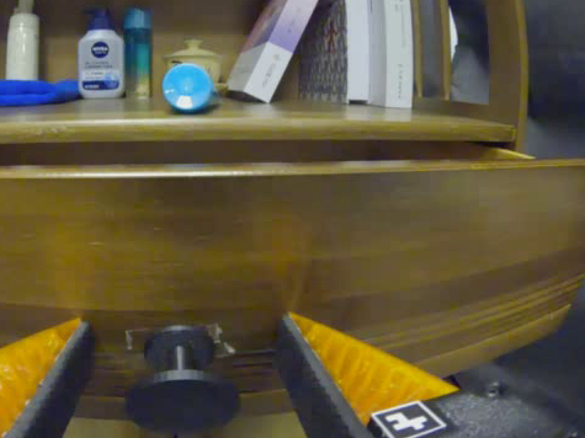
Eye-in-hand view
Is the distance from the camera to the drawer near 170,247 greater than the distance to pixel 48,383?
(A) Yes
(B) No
(A)
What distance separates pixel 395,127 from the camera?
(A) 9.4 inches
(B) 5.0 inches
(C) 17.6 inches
(A)
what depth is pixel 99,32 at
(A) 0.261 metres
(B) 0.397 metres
(B)
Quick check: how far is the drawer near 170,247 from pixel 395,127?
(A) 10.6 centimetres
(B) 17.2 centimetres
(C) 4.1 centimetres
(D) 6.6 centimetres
(B)
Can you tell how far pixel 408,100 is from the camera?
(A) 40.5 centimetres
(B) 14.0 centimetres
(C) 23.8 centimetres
(A)
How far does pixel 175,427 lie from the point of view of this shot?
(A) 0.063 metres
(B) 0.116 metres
(B)
